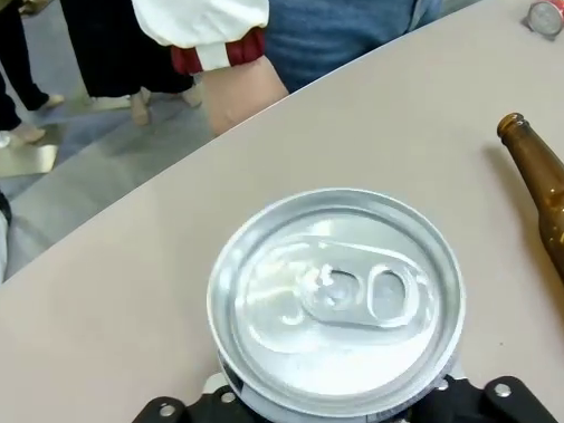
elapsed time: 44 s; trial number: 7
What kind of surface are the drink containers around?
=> A plain beige tabletop
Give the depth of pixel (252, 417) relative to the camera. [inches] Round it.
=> 4 in.
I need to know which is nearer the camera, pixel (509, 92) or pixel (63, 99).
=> Pixel (509, 92).
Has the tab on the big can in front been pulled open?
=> No, the can still looks sealed.
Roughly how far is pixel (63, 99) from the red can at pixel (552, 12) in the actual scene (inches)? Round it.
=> 70 in.
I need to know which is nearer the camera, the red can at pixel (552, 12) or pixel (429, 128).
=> Pixel (429, 128).
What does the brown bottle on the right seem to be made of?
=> It seems to be made of brown glass.
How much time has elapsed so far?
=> 44 seconds
